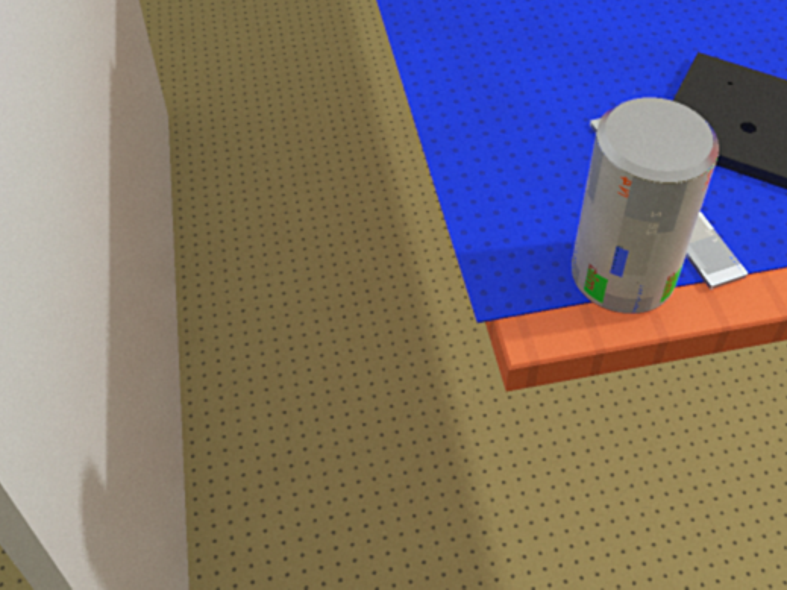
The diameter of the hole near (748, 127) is 1.2 cm.
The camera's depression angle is 52°.
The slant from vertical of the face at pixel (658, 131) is 90°.
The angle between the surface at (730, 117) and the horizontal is 0°.
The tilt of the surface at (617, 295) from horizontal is 90°.
